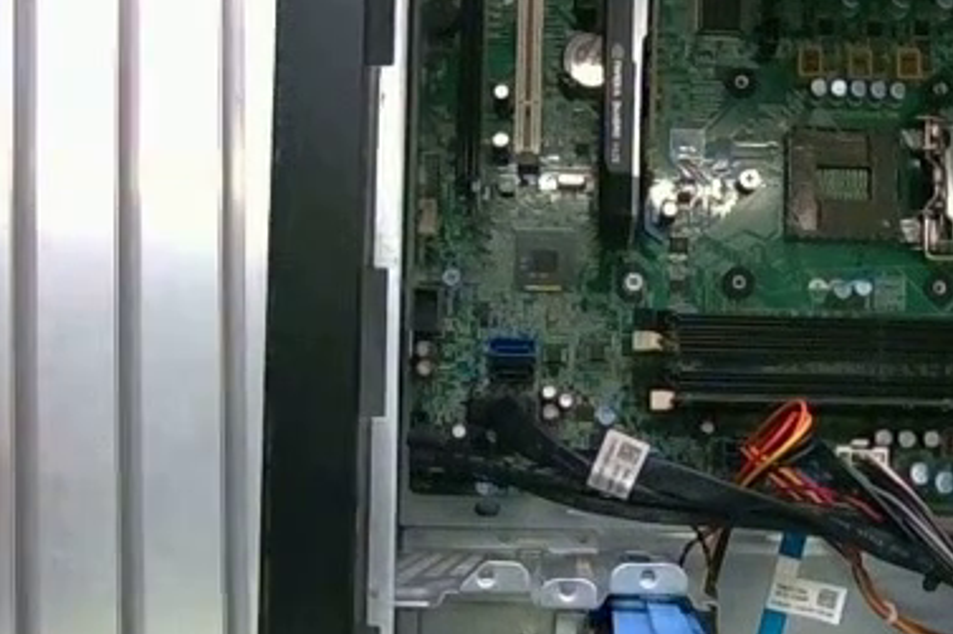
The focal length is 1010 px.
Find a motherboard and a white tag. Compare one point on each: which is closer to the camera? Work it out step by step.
Motherboard: pixel (686, 59), depth ≈ 37.1 cm
White tag: pixel (797, 597), depth ≈ 32.5 cm
Compare the depths: 32.5 < 37.1
Answer: white tag
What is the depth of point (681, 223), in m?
0.368
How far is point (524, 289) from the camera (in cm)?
36.5
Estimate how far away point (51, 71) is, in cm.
37.8
